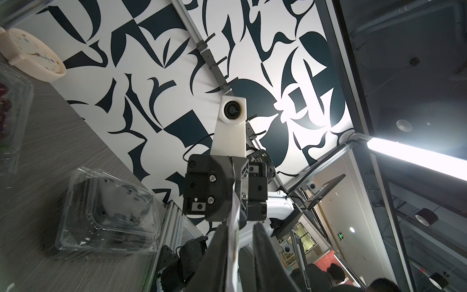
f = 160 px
State the lateral offset of the avocado box at [108, 202] with respect to the gripper tips. -> Estimate: 25.9 centimetres to the left.
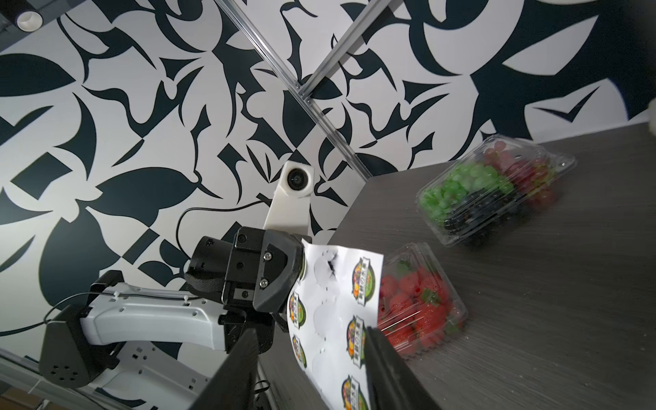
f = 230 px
State the lateral offset of the white sticker sheet at [330, 319] with respect to the gripper tips. -> Estimate: 0.6 centimetres to the right.
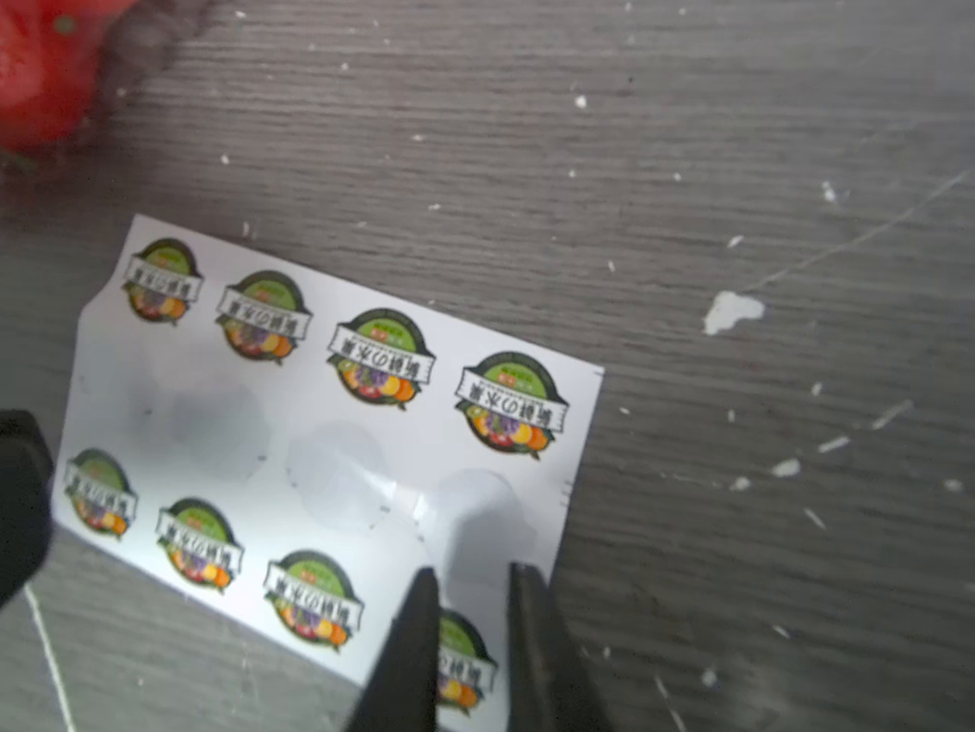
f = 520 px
State the lateral offset of the corner sticker at [461, 665] with respect to the gripper tips. -> Estimate: 0.5 centimetres to the left.
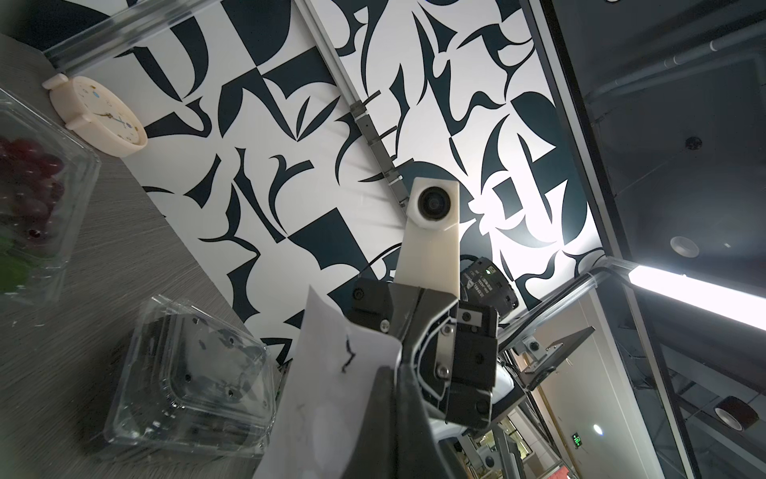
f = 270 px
State the lateral offset of the avocado box at [194, 382] with respect to the gripper tips. -> Estimate: 21.6 centimetres to the left.
